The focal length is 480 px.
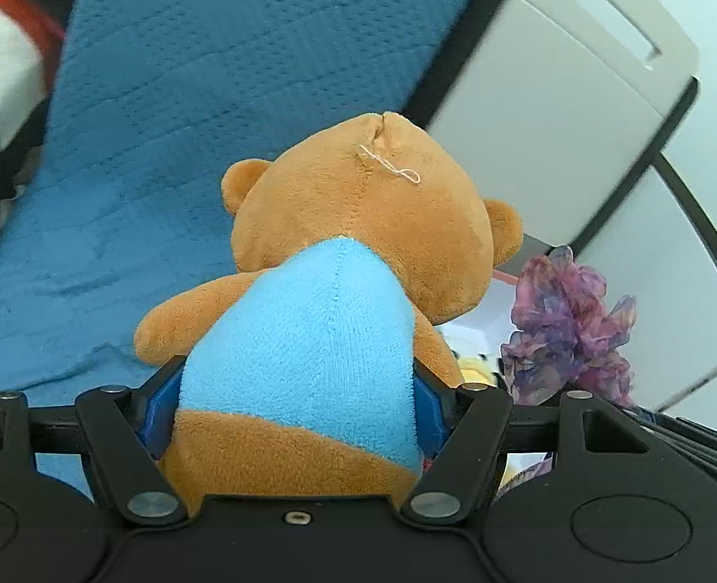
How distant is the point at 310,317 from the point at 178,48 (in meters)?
0.353

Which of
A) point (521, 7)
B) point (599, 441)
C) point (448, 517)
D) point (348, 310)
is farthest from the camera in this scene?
point (521, 7)

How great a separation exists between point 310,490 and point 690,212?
2.078 ft

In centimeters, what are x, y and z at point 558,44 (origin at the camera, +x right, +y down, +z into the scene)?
(20.4, -23.4, 40.1)

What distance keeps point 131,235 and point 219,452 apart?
44.5 cm

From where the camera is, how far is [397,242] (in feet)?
0.517

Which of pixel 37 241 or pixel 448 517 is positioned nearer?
pixel 448 517

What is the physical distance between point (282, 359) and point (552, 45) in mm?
434

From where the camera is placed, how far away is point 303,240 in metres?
0.152

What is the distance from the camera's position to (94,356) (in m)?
0.407

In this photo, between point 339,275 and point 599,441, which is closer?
point 599,441

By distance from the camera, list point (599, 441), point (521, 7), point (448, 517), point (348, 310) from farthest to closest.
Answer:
point (521, 7), point (348, 310), point (599, 441), point (448, 517)

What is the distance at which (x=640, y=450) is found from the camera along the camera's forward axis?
7.5cm

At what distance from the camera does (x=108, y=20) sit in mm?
326

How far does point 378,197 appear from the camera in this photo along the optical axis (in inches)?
6.21

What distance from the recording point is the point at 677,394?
513mm

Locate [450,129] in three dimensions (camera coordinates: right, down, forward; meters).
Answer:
(0.095, -0.161, 0.464)

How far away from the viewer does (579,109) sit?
468 mm

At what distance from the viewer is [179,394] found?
0.379 feet

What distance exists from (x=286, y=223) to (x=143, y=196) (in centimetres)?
38.5

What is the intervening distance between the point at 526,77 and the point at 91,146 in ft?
1.456

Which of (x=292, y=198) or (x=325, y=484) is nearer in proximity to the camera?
(x=325, y=484)

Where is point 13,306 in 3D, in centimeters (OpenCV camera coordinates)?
(-33.4, 2.2, 38.5)
